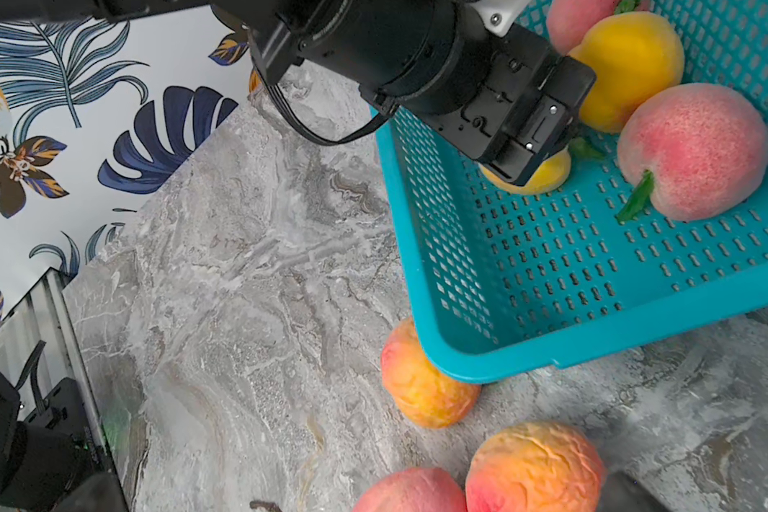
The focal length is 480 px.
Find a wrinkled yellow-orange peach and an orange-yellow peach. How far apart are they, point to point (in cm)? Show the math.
Wrinkled yellow-orange peach: pixel (536, 477), depth ≈ 23.8 cm
Orange-yellow peach: pixel (435, 399), depth ≈ 29.8 cm
Offset across the image ≈ 4.4 cm
Depth offset = 29.8 − 23.8 = 6.0 cm
Total distance = √(offset across the image² + depth offset²) = √(4.4² + 6.0²) = 7.4 cm
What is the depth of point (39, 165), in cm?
61.8
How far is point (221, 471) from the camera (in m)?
0.40
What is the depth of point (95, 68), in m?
0.61
